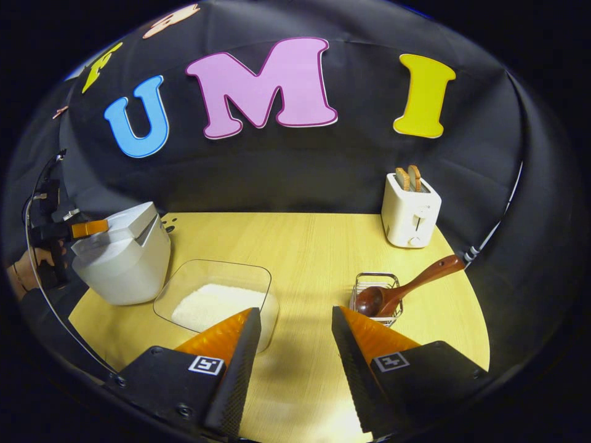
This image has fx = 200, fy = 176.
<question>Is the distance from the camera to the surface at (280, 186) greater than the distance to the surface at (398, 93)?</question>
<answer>yep</answer>
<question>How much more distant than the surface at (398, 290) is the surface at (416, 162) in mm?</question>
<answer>260 millimeters</answer>
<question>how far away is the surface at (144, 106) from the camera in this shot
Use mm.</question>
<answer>355 millimeters</answer>
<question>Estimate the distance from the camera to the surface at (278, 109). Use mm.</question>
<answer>418 millimeters</answer>
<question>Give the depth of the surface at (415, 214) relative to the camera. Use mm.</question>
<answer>410 millimeters</answer>
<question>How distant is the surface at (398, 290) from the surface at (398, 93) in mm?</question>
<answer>503 millimeters</answer>
